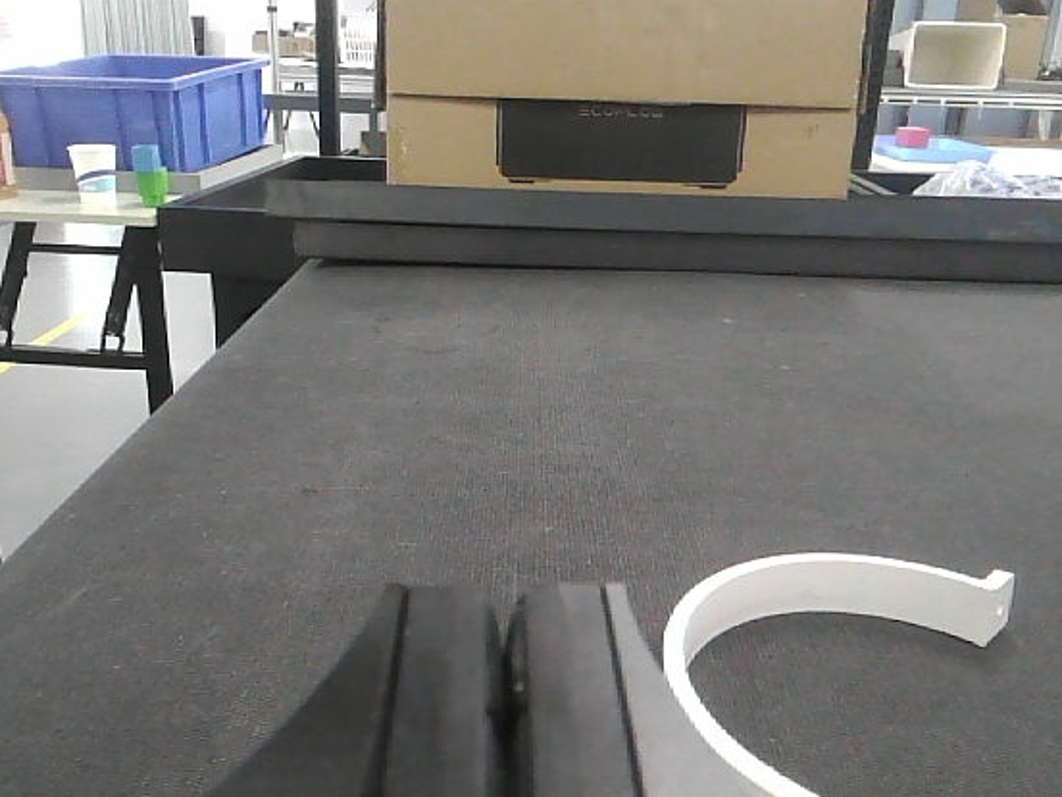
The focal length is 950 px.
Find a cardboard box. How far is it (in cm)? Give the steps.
Location: (624, 45)
Endpoints: (387, 71), (858, 82)
Span in pixels = sqrt((858 - 387)^2 + (82 - 71)^2) = 471 px
Physical span ≈ 45.4 cm
Distance from the camera = focal length * physical span / span in pixels = 950 * 45.4 / 471 = 91.6 cm
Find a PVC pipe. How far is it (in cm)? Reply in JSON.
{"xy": [816, 574], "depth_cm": 40.2}
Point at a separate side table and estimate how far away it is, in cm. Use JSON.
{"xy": [8, 206], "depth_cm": 136.8}
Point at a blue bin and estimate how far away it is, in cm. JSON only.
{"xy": [126, 110], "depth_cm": 144.7}
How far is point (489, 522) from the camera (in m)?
0.470
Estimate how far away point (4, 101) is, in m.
1.456
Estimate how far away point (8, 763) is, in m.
0.320
